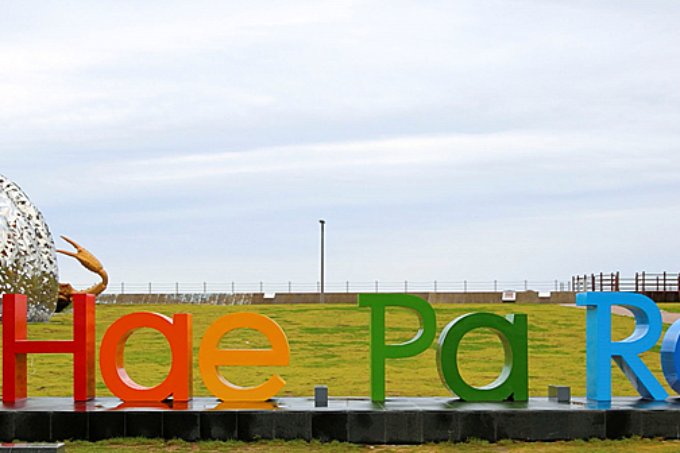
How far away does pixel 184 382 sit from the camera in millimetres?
20687

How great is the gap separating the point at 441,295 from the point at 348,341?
31818 millimetres

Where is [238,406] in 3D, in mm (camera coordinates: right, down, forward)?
(-1841, 3258, 20367)

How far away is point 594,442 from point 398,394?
7193mm

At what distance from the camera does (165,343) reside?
3923cm

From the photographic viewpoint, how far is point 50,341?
20881 millimetres

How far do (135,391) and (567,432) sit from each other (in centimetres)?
785

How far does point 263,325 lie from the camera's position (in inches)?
821

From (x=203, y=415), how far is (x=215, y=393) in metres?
0.72

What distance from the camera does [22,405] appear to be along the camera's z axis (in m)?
21.2

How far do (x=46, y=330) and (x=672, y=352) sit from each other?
25.2 meters

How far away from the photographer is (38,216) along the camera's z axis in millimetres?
41178

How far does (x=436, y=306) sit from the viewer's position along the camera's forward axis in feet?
184

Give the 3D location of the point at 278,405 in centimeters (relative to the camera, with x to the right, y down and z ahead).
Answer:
(-116, 337, 2120)

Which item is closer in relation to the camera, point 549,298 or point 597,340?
point 597,340

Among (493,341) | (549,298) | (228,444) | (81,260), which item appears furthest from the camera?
(549,298)

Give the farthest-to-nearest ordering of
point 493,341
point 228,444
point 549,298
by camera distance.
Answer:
point 549,298 → point 493,341 → point 228,444

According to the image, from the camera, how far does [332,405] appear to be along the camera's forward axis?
21405 mm

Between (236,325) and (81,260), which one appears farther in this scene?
(81,260)

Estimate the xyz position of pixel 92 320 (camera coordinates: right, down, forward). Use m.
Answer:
(-4.55, 1.73, 20.90)

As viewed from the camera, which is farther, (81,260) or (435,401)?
(81,260)

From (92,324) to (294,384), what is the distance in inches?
361

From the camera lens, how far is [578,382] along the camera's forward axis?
29.3 metres
